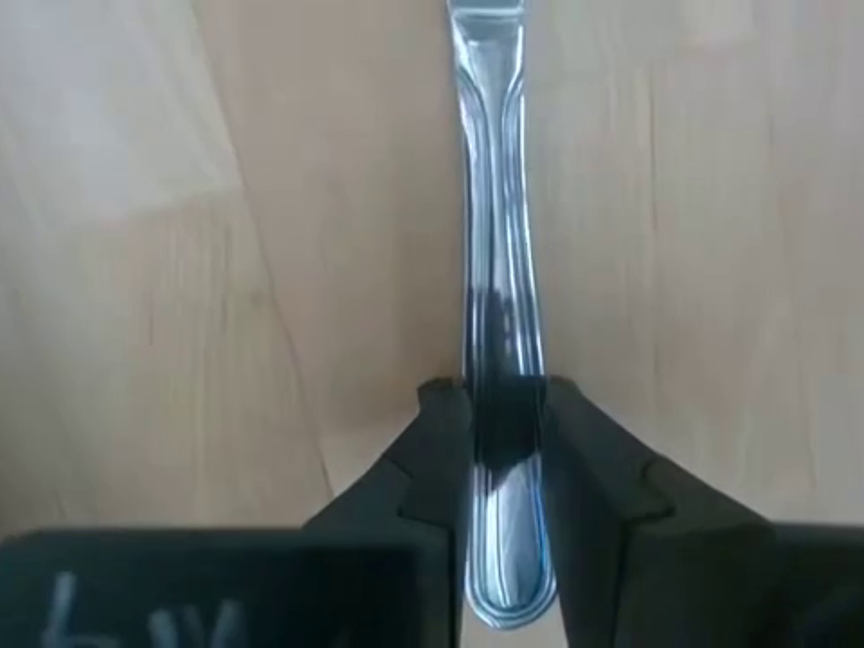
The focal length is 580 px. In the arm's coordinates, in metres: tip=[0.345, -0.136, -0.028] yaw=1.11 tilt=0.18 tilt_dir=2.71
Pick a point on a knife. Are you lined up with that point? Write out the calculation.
Knife: at (503, 360)
Spot straight below the gripper: (497, 422)
Offset right in the image ≈ 0.000 m
Offset up in the image ≈ 0.017 m
Image right, in the arm's axes = (cos(yaw), sin(yaw)) = (cos(1.11), sin(1.11)) = (0.445, 0.896)
Image up, in the arm's axes = (-sin(yaw), cos(yaw)) = (-0.896, 0.445)
Move = offset right × image right + offset up × image up = 0.000 × (0.445, 0.896) + 0.017 × (-0.896, 0.445) = (-0.015, 0.008) m
New position = tip + move = (0.345, -0.136) + (-0.015, 0.008) = (0.330, -0.128) m
Distance to move = √((-0.015)² + 0.008²) = 0.017 m
Lined up (within 0.02 m)? 0.017 < 0.02, so yes
